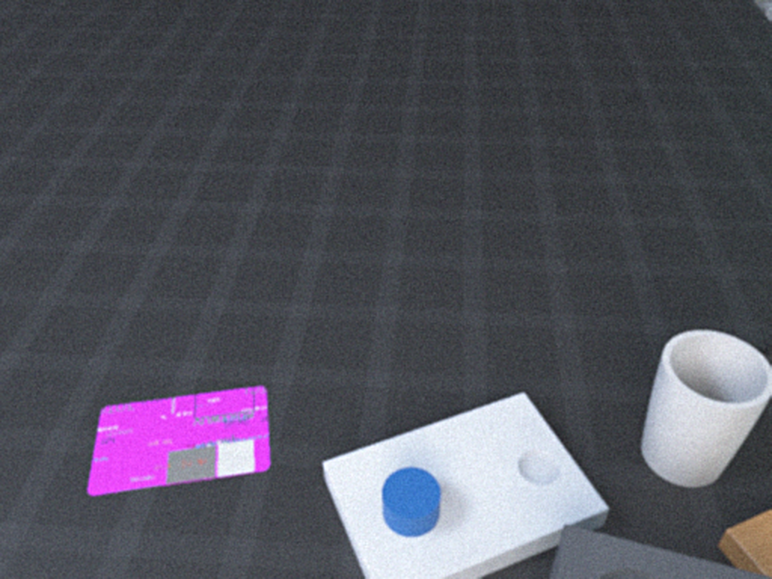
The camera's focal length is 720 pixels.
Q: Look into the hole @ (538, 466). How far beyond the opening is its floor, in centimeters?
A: 0.4
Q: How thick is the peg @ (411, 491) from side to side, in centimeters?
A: 2.5
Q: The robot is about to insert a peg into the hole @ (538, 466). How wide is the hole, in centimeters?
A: 2.0
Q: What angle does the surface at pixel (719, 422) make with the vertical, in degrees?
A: 2
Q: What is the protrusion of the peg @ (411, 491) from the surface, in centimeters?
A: 1.5
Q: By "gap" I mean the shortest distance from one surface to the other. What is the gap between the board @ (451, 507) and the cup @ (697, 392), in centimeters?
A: 3.8
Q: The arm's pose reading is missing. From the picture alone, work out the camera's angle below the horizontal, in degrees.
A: 41
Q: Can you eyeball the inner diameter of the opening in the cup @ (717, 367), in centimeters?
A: 4.0
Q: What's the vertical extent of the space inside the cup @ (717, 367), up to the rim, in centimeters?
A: 5.8
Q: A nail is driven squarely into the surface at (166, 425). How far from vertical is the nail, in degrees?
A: 0
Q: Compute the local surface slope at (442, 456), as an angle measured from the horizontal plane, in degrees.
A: 0
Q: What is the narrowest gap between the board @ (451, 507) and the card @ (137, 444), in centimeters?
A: 2.9
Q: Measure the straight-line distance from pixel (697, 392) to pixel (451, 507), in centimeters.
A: 13.5
